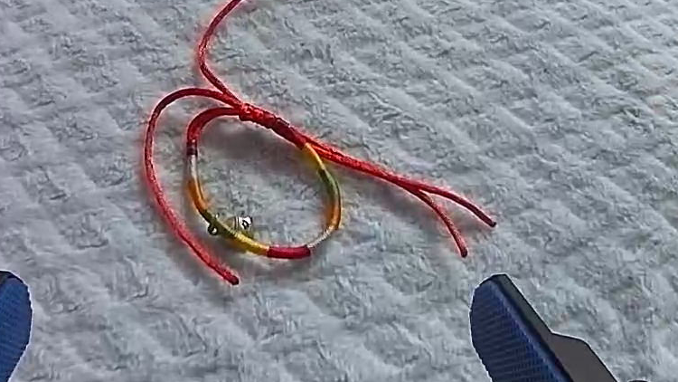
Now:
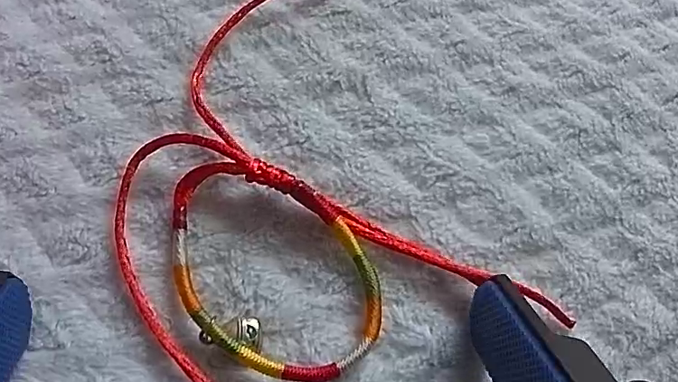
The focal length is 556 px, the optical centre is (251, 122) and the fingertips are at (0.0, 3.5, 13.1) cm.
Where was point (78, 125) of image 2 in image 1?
[113, 88]
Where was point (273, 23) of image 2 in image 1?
[259, 8]
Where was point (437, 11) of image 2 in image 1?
out of view
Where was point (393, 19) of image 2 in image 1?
[352, 3]
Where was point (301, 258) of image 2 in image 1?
[281, 175]
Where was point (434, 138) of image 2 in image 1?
[382, 89]
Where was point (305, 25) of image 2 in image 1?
[283, 10]
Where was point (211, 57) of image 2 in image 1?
[212, 35]
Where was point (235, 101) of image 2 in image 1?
[231, 66]
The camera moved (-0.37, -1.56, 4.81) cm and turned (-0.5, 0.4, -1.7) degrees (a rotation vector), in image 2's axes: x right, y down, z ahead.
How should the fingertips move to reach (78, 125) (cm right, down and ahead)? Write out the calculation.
Match in image 1: (113, 88)
Lens distortion: small
Without the rotation = (113, 88) rotated by (0.5, -0.4, 1.7) degrees = (110, 79)
Shift in y = 79 − 125 = -46 px
Pixels from centre = 79 − 122 = -43 px
Depth = (focal length × move down − pixels from centre × move ahead) ÷ shift = (556 × (-1.56) − (-43) × 4.81) ÷ (-46) = (-867.36 − (-206.83)) ÷ (-46) = -660.53 ÷ (-46) = 14.4 cm
Right of the camera ≈ -4.6 cm
Down from the camera ≈ 0.1 cm
From the fingertips = (right, down, depth) − fingertips = (-4.6, 0.1, 14.4) − (0.0, 3.5, 13.1) = (-4.6, -3.4, 1.3) cm
If I closed now, would that point be between the fingertips? no
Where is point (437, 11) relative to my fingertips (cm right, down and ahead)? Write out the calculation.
Match in image 1: out of view, so can't triangulate
Depth ≈ 16.2 cm
Right of the camera ≈ 5.7 cm
Down from the camera ≈ -3.4 cm
From the fingertips = (right, down, depth) − fingertips = (5.7, -3.4, 16.2) − (0.0, 3.5, 13.1) = (5.7, -6.9, 3.1) cm
If I closed now, would that point be between the fingertips? no
